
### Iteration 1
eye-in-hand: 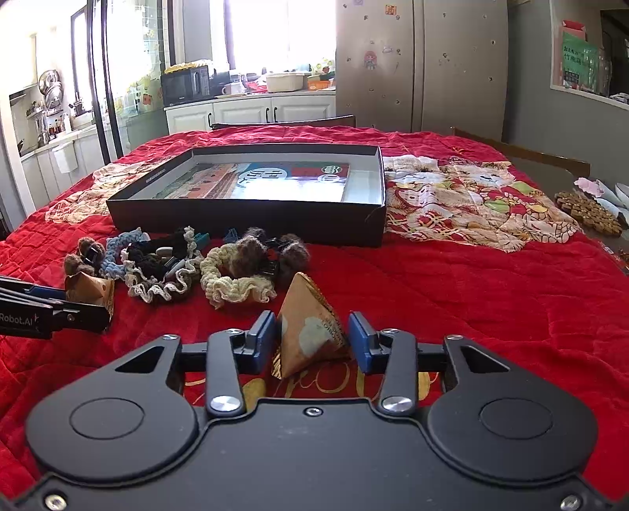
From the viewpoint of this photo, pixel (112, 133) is 1558 mm away.
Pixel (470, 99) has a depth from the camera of 1194 mm.

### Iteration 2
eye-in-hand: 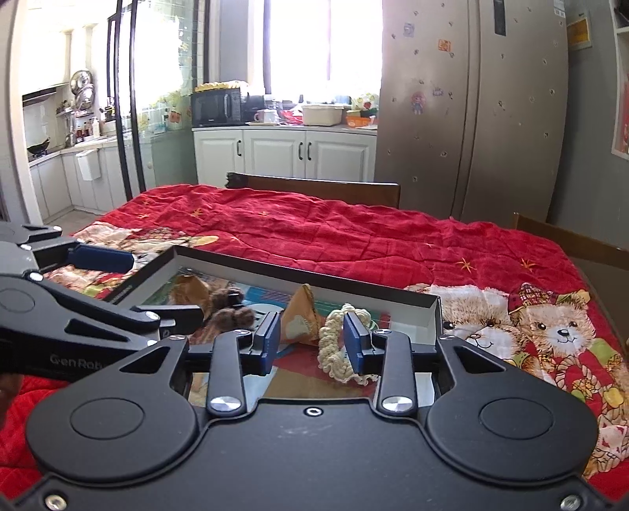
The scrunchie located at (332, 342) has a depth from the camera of 226 mm.
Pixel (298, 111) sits 1862 mm from the camera.

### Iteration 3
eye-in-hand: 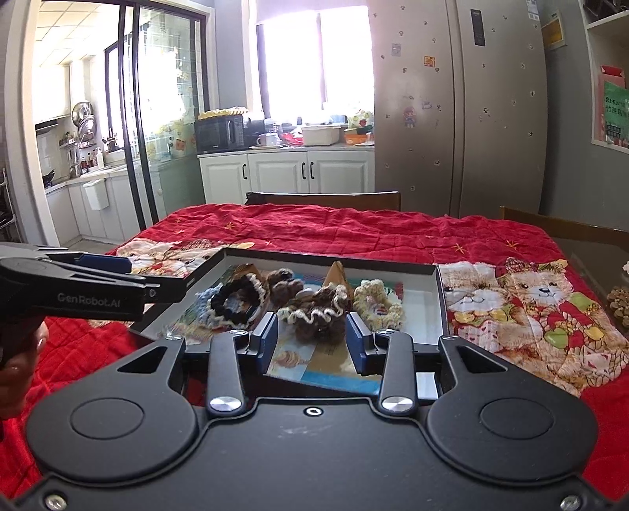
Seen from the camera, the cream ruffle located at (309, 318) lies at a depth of 278 mm.
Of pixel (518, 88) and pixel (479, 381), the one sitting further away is pixel (518, 88).
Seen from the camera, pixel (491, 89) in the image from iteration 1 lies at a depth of 1134 mm.
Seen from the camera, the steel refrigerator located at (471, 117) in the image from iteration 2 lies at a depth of 1048 mm.
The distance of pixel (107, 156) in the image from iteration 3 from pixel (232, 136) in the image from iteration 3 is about 2277 mm.
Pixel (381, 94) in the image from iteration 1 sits 1302 mm from the camera.
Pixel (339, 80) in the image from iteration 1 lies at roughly 1308 mm from the camera.
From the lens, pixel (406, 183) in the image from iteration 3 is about 1382 mm away.
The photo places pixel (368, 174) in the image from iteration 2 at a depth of 1681 mm.
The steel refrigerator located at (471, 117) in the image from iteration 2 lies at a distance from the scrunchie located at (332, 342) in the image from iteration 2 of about 1242 mm.
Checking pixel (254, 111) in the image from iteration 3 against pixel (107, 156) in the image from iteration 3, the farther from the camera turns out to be pixel (107, 156) in the image from iteration 3.
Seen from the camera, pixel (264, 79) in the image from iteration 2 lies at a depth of 2042 mm.
